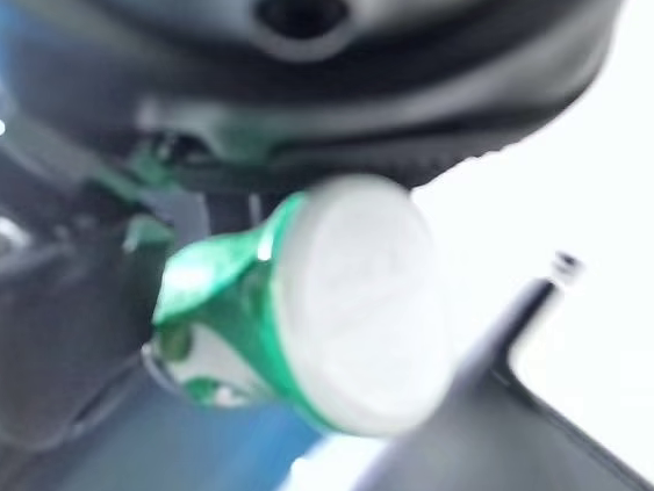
Q: Checking: how far is the point at (394, 207) from my camera right now? Report lengths in inches.
A: 2.4 inches.
Q: Could you figure out which of the point at (359, 276) and the point at (254, 223) is farther away?
A: The point at (254, 223).
Q: Report the depth value at the point at (381, 301). Report lengths in inches.
A: 2.3 inches.
Q: At what distance from the camera does the point at (491, 341) appear? Report lengths in inches.
A: 18.6 inches.
Q: Depth reading at the point at (238, 229)? Report lengths in inches.
A: 4.0 inches.
Q: From the point at (603, 378), how far is the point at (254, 223)? Report lengths in inches.
A: 20.0 inches.
Q: How far does the camera sit from the point at (603, 378)? Report lengths in inches.
A: 16.5 inches.
